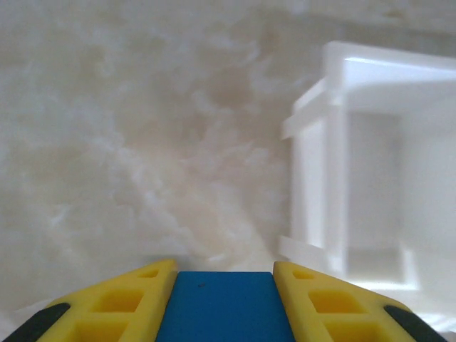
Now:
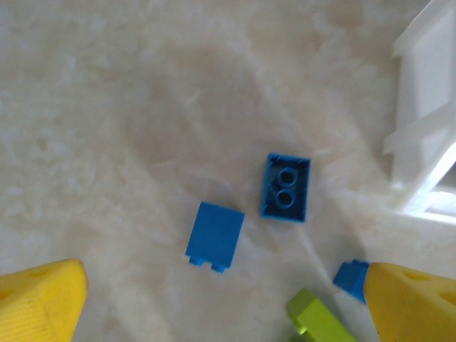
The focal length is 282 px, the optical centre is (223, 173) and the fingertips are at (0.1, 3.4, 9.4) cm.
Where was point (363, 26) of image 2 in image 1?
[249, 102]
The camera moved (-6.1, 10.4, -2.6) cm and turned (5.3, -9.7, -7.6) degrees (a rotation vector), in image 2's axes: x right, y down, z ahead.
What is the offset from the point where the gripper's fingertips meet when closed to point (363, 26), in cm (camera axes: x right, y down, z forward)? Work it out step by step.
Same point in image 1: (249, 102)
Lens distortion: small
Without the rotation = (249, 102) rotated by (-5.3, 9.7, 7.6) degrees = (305, 135)
Shift in y = 135 - 26 = 109 px
Pixels from centre = 135 - 173 = -38 px
Depth = (focal length * move down - pixels from centre * move ahead) / shift = (282 * 10.4 - (-38) * (-2.6)) / 109 = (2932.8 - 98.8) / 109 = 2834 / 109 = 26.0 cm
Right of the camera ~ 13.1 cm
Down from the camera ~ -13.8 cm
From the fingertips = (right, down, depth) - fingertips = (13.1, -13.8, 26.0) - (0.1, 3.4, 9.4) = (13.0, -17.2, 16.6) cm
Would the fingertips close on that exact spot? no
